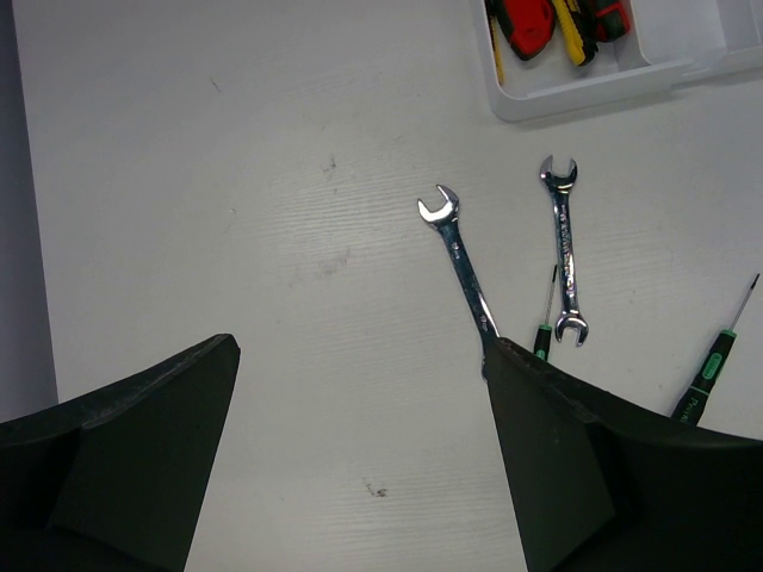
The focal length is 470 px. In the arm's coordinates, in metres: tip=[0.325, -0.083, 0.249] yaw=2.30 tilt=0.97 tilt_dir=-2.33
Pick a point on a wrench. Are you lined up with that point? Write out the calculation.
Wrench: at (560, 185)
Going straight down, the gripper lands at: (403, 338)
Offset right in the image ~ 0.126 m
Offset up in the image ~ 0.122 m
Image right, in the arm's axes = (cos(yaw), sin(yaw)) = (cos(2.30), sin(2.30)) = (-0.666, 0.746)
Image up, in the arm's axes = (-sin(yaw), cos(yaw)) = (-0.746, -0.666)
Move = offset right * image right + offset up * image up = 0.126 * (-0.666, 0.746) + 0.122 * (-0.746, -0.666) = (-0.175, 0.013) m
New position = tip + move = (0.325, -0.083) + (-0.175, 0.013) = (0.150, -0.070) m
Length of the move = sqrt((-0.175)**2 + 0.013**2) = 0.175 m
Lined up (within 0.02 m)? 0.175 >= 0.02, so no
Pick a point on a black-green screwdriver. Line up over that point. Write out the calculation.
Black-green screwdriver: at (689, 408)
Going straight down, the gripper lands at: (403, 338)
Offset right in the image ~ 0.212 m
Offset up in the image ~ -0.050 m
Image right, in the arm's axes = (cos(yaw), sin(yaw)) = (cos(2.30), sin(2.30)) = (-0.666, 0.746)
Image up, in the arm's axes = (-sin(yaw), cos(yaw)) = (-0.746, -0.666)
Move = offset right * image right + offset up * image up = 0.212 * (-0.666, 0.746) + (-0.050) * (-0.746, -0.666) = (-0.104, 0.191) m
New position = tip + move = (0.325, -0.083) + (-0.104, 0.191) = (0.221, 0.108) m
Length of the move = sqrt((-0.104)**2 + 0.191**2) = 0.217 m
Lined up already (within 0.02 m)? 0.217 >= 0.02, so no
